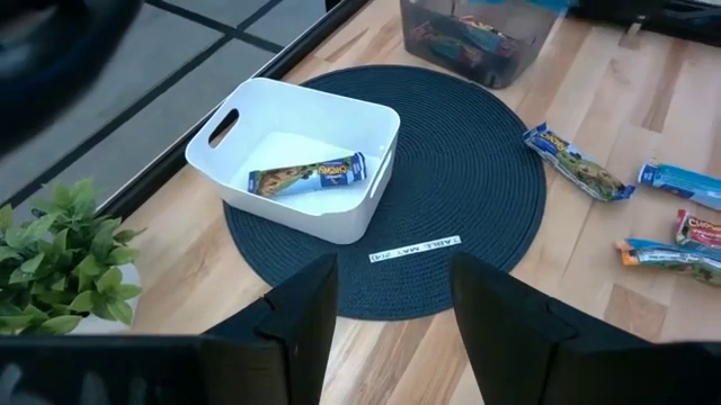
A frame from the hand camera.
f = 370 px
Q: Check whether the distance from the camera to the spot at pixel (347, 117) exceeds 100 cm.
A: No.
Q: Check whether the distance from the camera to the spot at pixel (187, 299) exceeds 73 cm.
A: No.
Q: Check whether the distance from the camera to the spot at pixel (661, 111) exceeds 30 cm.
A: Yes.
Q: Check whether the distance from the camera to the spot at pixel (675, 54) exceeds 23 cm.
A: Yes.
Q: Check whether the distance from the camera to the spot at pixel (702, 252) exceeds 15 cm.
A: Yes.
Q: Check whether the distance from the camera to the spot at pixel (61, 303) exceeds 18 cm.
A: Yes.
